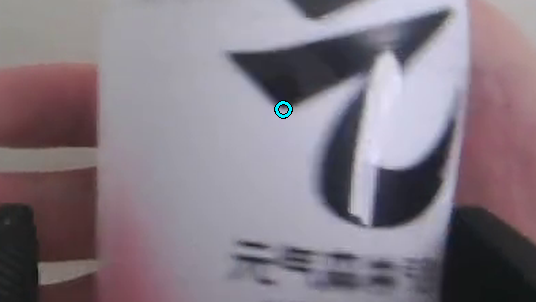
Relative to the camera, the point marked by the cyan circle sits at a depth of 8.9 centimetres.
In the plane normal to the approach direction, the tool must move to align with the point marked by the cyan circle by 0.4 centimetres right and 3.7 centimetres up.
